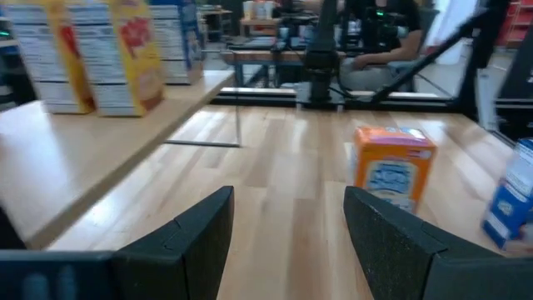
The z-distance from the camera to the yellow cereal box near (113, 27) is 0.229 meters.
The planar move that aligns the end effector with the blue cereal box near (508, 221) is 0.248 meters right and 0.113 meters down.
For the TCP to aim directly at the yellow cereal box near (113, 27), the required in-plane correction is 0.144 meters left and 0.077 meters up.
